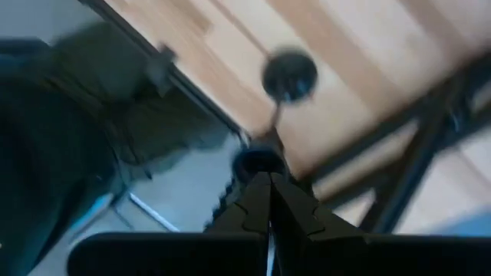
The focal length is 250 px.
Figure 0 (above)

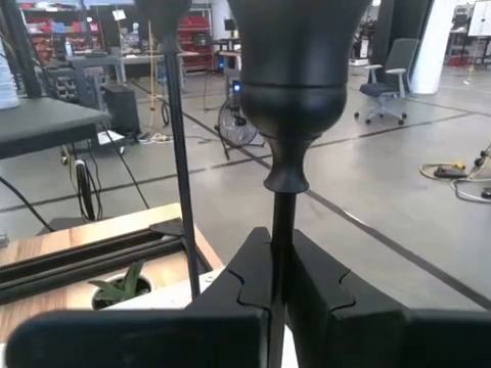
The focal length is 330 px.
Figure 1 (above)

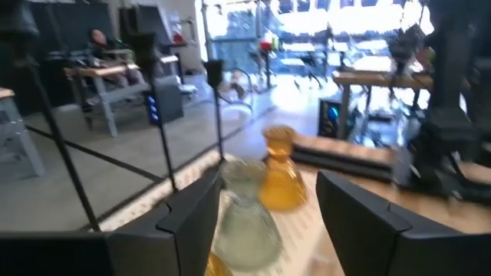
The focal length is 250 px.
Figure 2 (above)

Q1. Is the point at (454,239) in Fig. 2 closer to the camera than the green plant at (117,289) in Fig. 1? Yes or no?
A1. Yes

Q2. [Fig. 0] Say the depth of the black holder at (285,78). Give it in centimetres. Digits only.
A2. 30.4

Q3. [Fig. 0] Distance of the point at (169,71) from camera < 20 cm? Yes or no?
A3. No

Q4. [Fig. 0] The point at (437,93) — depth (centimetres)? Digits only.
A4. 27.0

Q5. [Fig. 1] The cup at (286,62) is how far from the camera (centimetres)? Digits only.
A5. 7.4

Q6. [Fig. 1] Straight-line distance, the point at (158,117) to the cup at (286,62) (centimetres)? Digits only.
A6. 444.0

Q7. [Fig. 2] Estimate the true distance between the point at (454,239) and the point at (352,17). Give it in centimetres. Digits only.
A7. 460.4

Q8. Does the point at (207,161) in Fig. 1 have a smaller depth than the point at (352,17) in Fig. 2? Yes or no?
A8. Yes

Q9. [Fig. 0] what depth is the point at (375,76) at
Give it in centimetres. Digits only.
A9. 28.3

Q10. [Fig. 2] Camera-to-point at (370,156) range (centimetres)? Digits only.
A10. 72.1

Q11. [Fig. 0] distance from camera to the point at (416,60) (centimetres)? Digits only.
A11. 26.5

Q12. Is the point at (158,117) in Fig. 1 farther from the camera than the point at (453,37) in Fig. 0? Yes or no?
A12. Yes

